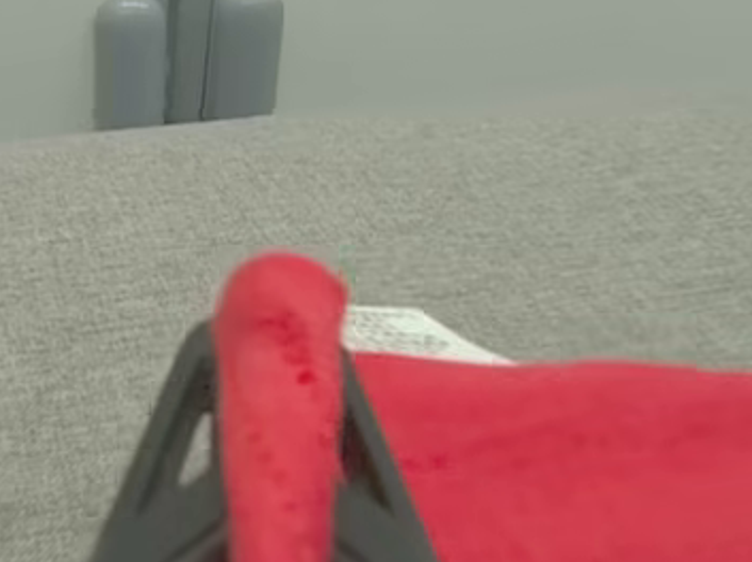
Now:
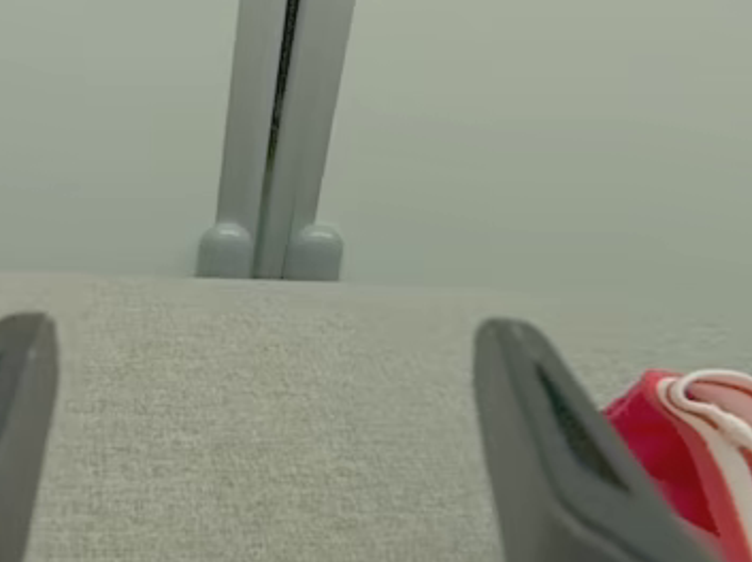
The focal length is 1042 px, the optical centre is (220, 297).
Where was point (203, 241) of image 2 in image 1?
[98, 21]
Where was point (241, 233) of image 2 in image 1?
[148, 3]
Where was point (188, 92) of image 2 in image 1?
out of view
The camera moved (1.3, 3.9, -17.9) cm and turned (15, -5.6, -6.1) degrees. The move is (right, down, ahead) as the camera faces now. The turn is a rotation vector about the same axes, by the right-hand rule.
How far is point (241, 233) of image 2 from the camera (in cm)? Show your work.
Match in image 1: (148, 3)
Lens distortion: small
With the camera's turn undone = (148, 3) rotated by (-15, 5.6, 6.1) degrees = (267, 283)
Parallax in y = 283 - 233 = 50 px
Pixels from centre = 283 - 297 = -14 px
Depth = (focal length × move down - pixels from centre × move ahead) / parallax = (1042 × 3.9 - (-14) × (-17.9)) / 50 = (4063.8 - 250.6) / 50 = 3813.2 / 50 = 76.3 cm
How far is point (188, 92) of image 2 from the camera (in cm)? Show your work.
Match in image 1: out of view, so can't triangulate
Depth ≈ 71.7 cm
